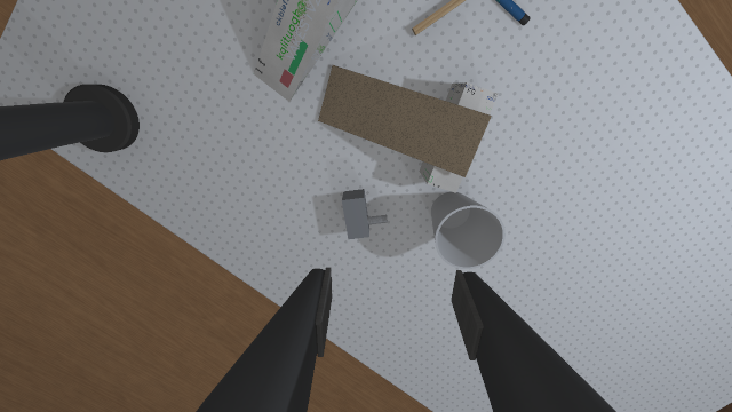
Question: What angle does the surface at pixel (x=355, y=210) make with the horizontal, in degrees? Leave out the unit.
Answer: 0

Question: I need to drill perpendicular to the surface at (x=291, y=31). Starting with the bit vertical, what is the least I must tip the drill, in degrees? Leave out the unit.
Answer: 36

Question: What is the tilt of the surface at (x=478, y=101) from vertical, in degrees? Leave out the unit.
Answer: 90

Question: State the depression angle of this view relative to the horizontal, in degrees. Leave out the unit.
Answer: 70

